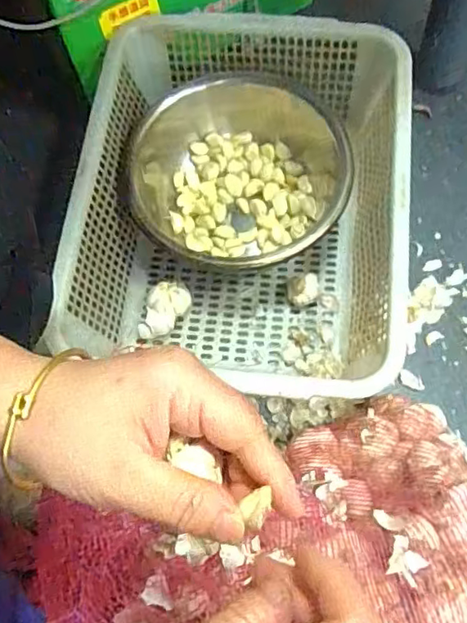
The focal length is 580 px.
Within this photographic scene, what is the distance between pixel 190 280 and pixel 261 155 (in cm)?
20.2

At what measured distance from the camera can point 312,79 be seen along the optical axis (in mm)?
788

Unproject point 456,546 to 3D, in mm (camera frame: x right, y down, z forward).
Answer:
(196, 206, 492)

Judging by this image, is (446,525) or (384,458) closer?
(446,525)

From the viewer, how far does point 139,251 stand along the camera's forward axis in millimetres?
761

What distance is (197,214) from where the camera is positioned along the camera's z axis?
0.789 metres

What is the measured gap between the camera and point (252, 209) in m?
0.792

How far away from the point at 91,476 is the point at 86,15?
0.667 m

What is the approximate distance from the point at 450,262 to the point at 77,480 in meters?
0.631

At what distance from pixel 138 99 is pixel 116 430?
2.065ft

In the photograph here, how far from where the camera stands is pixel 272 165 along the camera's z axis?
80.1 centimetres

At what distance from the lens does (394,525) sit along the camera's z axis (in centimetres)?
50.5

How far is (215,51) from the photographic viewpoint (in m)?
0.773

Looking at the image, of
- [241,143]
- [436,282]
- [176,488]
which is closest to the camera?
[176,488]

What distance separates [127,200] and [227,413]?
1.805 feet

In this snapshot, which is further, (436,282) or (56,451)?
(436,282)

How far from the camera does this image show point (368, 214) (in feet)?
2.510

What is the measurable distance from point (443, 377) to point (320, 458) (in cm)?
21.1

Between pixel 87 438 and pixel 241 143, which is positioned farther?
pixel 241 143

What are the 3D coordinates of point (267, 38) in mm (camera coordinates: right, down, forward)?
(43, -348, 753)

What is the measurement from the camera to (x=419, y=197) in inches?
30.84

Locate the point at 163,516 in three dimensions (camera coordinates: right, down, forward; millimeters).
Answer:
(-28, 84, 233)

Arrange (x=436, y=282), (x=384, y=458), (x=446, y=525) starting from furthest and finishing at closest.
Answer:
(x=436, y=282), (x=384, y=458), (x=446, y=525)
